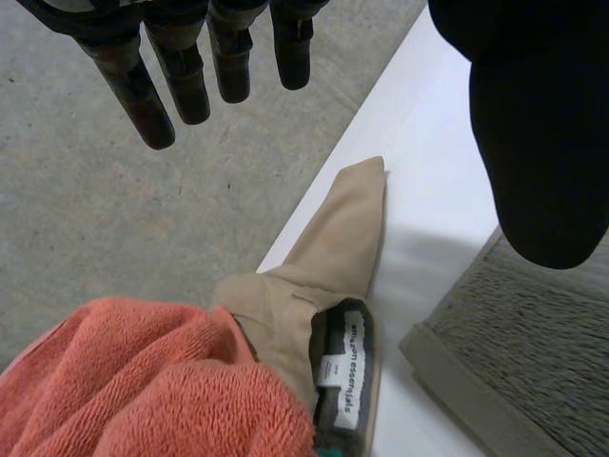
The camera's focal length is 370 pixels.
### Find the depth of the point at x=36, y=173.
0.450 meters

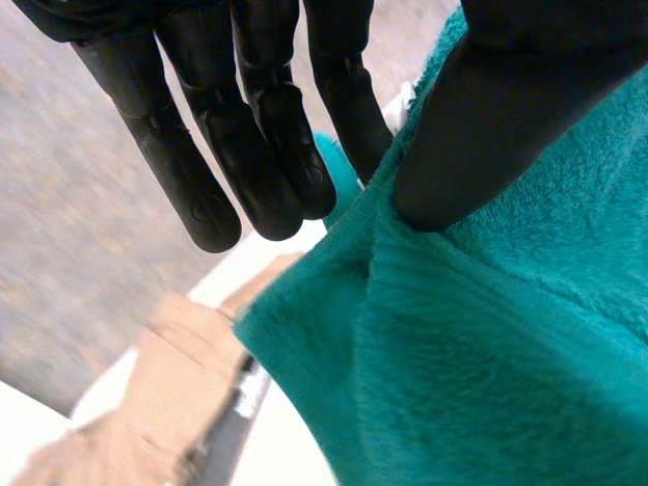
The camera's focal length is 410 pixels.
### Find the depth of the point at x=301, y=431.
0.360 meters

